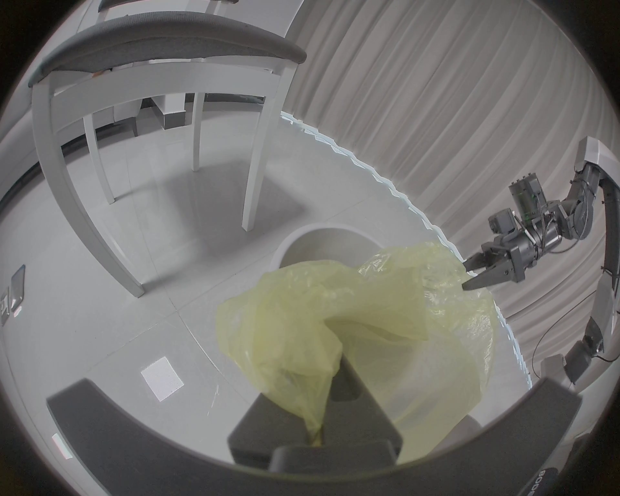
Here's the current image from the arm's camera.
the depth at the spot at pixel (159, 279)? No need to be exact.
30 cm.

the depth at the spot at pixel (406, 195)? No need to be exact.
120 cm.

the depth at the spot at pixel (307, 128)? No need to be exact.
142 cm.

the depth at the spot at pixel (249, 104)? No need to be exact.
142 cm.

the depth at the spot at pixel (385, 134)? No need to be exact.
109 cm.

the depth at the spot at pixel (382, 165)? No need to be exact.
122 cm.

